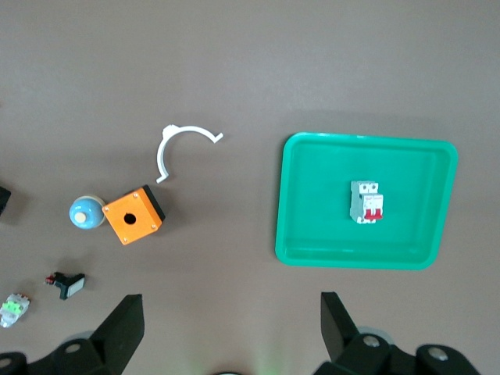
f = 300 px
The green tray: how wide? 32.7 centimetres.
